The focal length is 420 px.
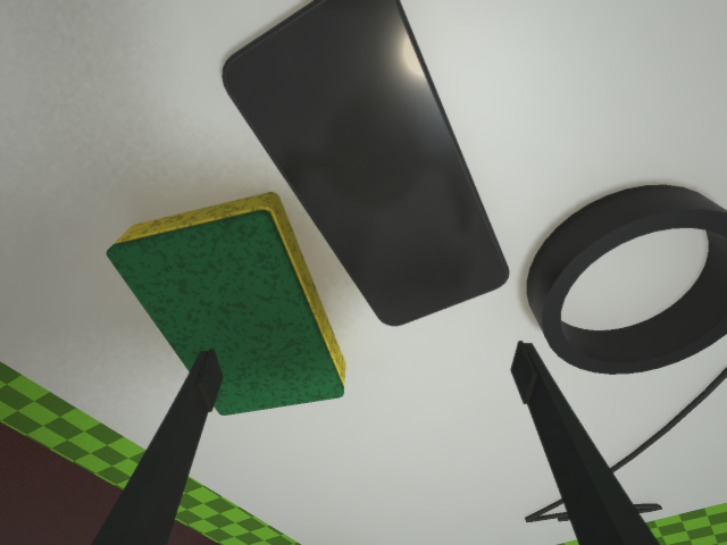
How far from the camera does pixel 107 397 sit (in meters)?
0.27

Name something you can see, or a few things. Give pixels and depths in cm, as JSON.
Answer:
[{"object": "phone", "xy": [369, 154], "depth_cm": 16.6}, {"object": "sponge", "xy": [236, 301], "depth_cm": 18.9}]

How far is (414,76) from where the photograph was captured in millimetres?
150

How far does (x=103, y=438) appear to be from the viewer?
0.30 metres

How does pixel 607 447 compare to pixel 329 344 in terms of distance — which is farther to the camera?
pixel 607 447

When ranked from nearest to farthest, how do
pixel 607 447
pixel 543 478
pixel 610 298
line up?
pixel 610 298 → pixel 607 447 → pixel 543 478

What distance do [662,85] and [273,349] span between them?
0.20 meters

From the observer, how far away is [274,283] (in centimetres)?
18.3

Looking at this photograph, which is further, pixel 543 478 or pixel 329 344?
pixel 543 478

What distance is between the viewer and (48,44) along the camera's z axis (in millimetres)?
153

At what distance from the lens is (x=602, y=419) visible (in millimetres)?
270

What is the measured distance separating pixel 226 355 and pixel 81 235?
90mm

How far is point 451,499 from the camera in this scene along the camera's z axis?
1.082ft

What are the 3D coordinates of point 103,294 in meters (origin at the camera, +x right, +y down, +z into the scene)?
(-0.137, 0.012, 0.219)

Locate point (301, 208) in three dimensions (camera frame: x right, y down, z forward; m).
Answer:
(-0.028, -0.029, 0.189)

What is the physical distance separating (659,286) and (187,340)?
9.30 inches

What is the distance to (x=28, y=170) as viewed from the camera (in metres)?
0.18

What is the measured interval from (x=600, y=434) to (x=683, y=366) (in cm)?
7.1
